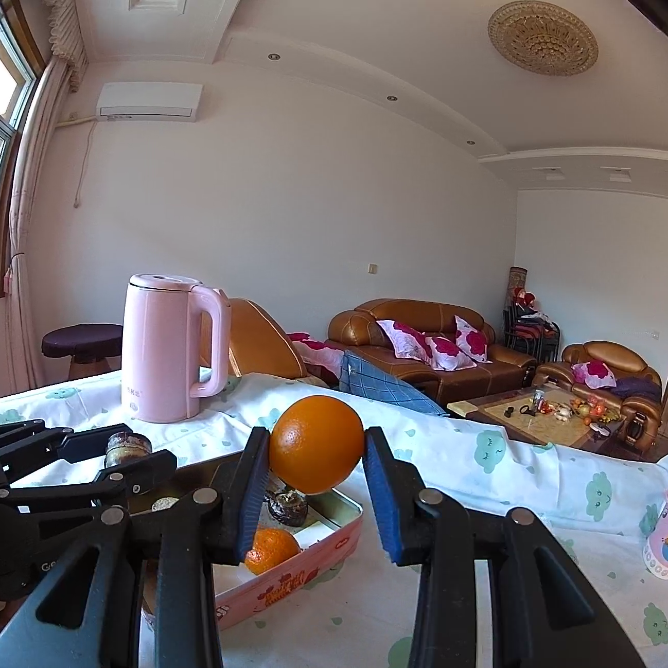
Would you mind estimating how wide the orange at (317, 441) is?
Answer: 0.033 m
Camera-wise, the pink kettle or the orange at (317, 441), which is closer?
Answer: the orange
